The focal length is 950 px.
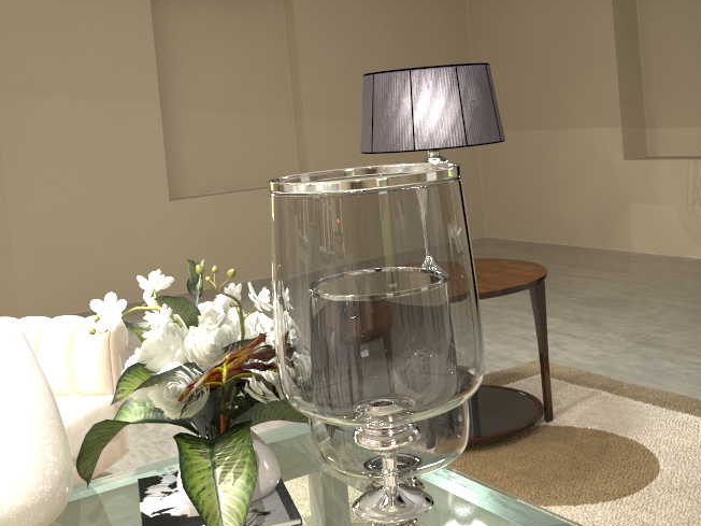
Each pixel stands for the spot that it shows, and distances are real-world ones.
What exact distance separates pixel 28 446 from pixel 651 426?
1.96 metres

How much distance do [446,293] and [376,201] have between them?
14cm

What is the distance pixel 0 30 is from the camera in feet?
18.0

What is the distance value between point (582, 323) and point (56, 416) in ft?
10.0

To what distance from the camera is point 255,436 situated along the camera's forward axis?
1.88 meters

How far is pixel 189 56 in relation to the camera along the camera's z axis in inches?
247

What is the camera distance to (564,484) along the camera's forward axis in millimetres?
2667

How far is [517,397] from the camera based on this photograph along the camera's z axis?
3.30m

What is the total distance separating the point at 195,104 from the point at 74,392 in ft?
12.5

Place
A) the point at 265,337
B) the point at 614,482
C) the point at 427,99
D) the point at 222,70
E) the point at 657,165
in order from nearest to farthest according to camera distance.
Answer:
1. the point at 265,337
2. the point at 614,482
3. the point at 427,99
4. the point at 657,165
5. the point at 222,70

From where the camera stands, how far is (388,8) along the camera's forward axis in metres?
6.88

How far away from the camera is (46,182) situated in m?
5.73

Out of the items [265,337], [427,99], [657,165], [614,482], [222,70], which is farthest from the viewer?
[222,70]

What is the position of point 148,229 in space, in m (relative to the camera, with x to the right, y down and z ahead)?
(-1.28, -0.22, 6.09)

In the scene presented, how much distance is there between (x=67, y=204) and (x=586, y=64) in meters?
3.49

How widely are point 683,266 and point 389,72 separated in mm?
3351

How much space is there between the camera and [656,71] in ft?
20.0

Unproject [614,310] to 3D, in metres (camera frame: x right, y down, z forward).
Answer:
(1.29, 0.23, 4.68)

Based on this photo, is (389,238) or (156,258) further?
(156,258)

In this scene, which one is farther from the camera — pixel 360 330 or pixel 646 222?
pixel 646 222

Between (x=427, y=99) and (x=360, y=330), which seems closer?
(x=360, y=330)

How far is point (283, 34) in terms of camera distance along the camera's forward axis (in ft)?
21.7

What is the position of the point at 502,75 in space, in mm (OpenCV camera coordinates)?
(1147, -1404, 7043)
